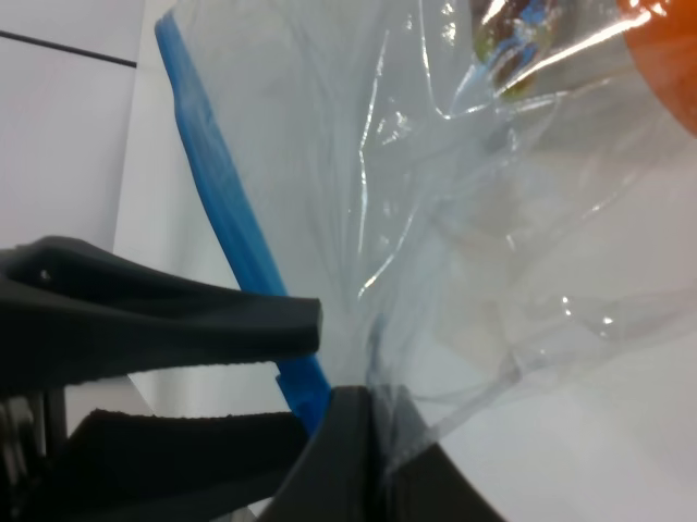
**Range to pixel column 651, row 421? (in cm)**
21.6 cm.

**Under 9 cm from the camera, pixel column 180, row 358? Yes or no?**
No.

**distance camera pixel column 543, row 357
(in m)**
0.258 m.

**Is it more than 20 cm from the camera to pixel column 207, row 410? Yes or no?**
Yes.

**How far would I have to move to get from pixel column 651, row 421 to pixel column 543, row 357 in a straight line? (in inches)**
2.0 in.

